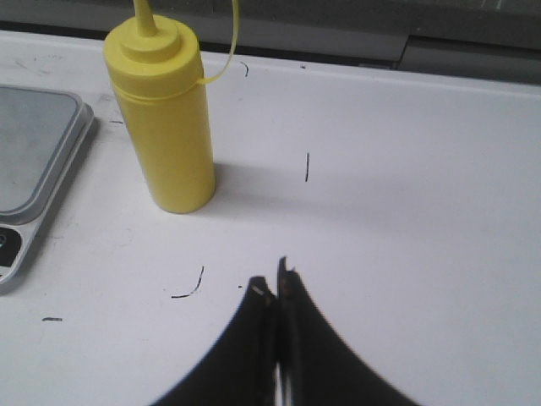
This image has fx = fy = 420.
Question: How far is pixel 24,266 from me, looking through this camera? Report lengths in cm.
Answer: 34.9cm

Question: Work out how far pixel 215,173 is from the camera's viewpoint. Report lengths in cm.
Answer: 41.4cm

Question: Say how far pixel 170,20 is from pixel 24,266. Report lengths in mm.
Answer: 236mm

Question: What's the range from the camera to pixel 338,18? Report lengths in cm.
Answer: 46.3cm

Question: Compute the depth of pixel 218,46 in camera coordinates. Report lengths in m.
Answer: 0.526m

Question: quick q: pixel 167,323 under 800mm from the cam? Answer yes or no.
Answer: Yes

